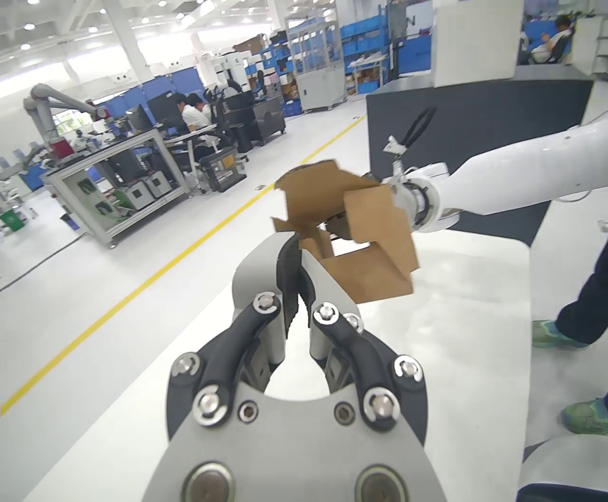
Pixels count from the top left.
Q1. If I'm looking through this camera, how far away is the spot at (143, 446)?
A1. Around 35 cm

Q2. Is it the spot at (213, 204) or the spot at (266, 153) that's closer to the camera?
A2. The spot at (213, 204)

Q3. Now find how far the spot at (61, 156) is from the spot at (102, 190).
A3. Around 66 cm

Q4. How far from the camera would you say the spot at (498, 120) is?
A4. Around 71 cm

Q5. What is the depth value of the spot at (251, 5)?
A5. Around 574 cm

